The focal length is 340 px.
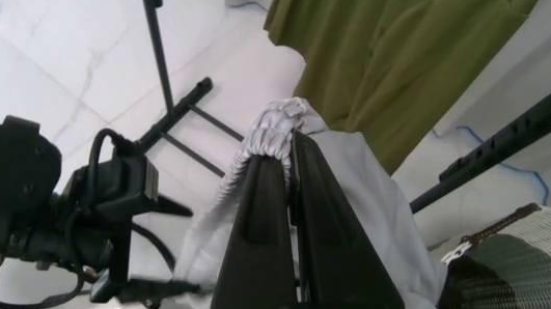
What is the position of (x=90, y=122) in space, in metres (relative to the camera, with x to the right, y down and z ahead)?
(-0.625, -0.107, 1.097)

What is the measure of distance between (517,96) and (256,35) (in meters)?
0.934

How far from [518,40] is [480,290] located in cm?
67.4

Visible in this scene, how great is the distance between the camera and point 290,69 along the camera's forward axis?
1.319m

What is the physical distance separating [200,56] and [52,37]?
0.585m

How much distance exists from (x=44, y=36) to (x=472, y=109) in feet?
5.176

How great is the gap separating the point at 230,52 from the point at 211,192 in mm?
595

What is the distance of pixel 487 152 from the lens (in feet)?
1.768

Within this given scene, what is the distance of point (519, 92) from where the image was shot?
1.052 meters

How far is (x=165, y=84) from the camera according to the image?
3.201 feet

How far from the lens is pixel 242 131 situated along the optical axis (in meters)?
1.142

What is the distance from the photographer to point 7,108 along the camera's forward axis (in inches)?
42.77

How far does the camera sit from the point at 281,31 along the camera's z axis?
693 millimetres

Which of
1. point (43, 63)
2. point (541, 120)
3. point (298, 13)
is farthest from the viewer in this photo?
point (43, 63)

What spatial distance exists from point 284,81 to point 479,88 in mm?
639

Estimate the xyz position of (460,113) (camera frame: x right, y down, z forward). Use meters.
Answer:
(0.612, -0.137, 1.148)

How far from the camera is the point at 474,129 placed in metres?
1.252

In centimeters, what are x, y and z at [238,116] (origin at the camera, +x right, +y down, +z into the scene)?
(-13.3, -13.3, 117.5)

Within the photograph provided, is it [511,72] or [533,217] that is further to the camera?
[511,72]

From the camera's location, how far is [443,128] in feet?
4.019

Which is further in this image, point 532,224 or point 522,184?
point 522,184

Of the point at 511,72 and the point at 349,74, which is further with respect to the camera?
the point at 511,72

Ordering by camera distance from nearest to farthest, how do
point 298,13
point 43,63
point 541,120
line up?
1. point 541,120
2. point 298,13
3. point 43,63
